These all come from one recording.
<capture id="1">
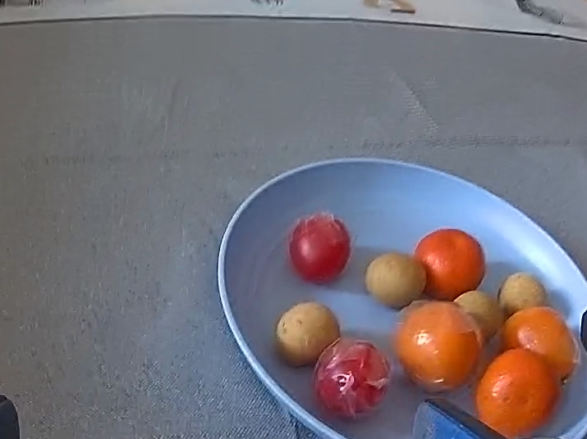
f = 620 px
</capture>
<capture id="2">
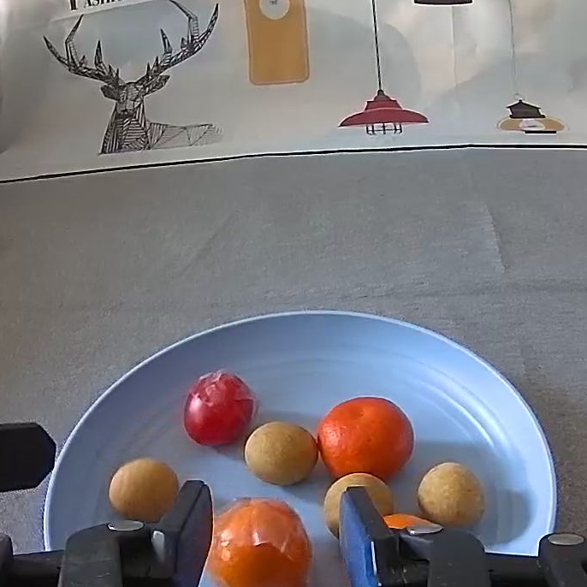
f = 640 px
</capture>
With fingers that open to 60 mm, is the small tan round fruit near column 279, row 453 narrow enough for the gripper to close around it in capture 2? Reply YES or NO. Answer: YES.
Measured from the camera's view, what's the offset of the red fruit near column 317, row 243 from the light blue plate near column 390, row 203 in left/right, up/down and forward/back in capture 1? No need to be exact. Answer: 51 mm to the left, 25 mm down, 51 mm back.
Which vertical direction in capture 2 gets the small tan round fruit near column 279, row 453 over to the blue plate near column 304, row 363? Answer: Up.
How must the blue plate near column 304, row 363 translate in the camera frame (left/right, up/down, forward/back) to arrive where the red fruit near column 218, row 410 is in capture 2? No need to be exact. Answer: 38 mm to the left, 19 mm down, 35 mm back.
